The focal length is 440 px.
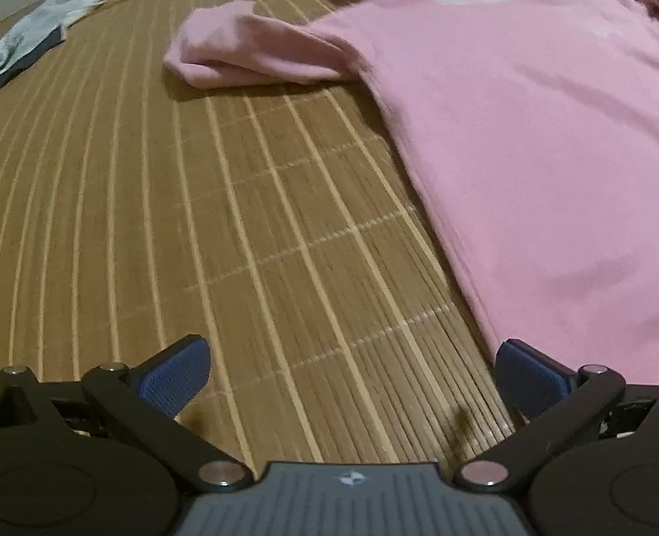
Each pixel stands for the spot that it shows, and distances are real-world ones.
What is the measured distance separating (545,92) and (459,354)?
226mm

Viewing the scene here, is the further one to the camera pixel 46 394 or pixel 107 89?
pixel 107 89

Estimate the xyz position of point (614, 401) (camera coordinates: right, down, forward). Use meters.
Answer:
(0.058, 0.029, 0.076)

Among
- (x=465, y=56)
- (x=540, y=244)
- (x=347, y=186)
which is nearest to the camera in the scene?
(x=540, y=244)

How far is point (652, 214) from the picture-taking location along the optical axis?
219 millimetres

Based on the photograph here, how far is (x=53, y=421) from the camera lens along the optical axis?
0.221ft

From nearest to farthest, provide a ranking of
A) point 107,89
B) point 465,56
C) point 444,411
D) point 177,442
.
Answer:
point 177,442
point 444,411
point 465,56
point 107,89

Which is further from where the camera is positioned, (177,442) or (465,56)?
(465,56)

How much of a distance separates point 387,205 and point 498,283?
0.083 metres

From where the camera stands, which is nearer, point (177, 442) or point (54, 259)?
point (177, 442)

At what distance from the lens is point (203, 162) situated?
1.037ft

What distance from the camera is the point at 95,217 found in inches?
12.05

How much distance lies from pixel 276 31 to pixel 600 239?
28.0 cm

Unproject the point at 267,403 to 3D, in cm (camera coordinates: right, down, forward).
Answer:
(-3.0, 6.4, 20.5)

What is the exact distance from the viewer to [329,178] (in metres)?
0.282

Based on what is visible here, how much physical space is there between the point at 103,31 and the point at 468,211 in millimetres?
695

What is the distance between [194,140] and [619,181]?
31.3 centimetres

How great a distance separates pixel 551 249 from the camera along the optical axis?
21.7 centimetres

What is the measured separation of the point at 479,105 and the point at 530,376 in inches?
9.54

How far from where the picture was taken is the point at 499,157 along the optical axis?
0.861 ft

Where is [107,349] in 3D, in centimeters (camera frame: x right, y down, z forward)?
(-13.0, 4.9, 23.5)

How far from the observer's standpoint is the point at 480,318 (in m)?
0.204

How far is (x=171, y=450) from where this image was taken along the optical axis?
0.218ft
